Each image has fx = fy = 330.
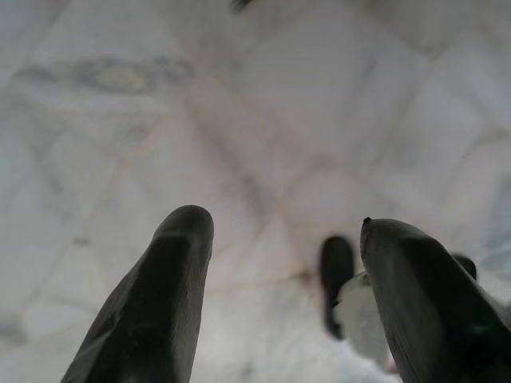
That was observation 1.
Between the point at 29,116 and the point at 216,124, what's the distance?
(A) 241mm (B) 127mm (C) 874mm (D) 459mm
(D) 459mm
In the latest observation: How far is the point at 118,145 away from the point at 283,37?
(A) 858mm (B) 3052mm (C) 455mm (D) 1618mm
(C) 455mm
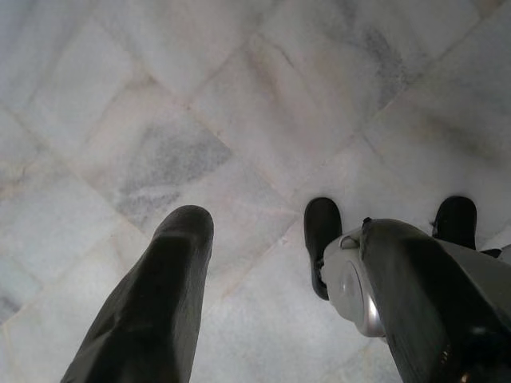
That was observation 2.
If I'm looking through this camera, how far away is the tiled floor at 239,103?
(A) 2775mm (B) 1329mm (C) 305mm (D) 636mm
(D) 636mm
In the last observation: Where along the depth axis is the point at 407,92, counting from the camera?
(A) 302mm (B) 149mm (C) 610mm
(C) 610mm
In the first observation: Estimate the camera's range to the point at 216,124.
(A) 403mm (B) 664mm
(B) 664mm
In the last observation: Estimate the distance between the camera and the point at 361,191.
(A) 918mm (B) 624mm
(B) 624mm
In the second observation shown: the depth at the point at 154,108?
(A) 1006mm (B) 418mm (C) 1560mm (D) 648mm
(D) 648mm
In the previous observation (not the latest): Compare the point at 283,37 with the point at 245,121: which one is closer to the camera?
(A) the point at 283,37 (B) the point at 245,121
(B) the point at 245,121
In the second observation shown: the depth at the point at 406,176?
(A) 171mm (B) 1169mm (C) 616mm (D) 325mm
(C) 616mm
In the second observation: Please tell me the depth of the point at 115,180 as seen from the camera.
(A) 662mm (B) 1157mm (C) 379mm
(A) 662mm
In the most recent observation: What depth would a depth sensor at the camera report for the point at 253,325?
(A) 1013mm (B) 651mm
(B) 651mm
